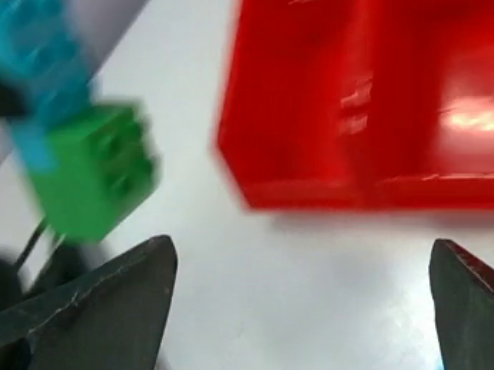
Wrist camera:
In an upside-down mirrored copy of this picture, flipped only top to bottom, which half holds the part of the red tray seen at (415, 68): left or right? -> right
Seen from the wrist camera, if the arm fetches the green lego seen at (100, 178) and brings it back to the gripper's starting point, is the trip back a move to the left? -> no
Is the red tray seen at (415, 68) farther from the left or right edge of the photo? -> left
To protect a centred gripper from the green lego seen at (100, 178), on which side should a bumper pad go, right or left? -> left
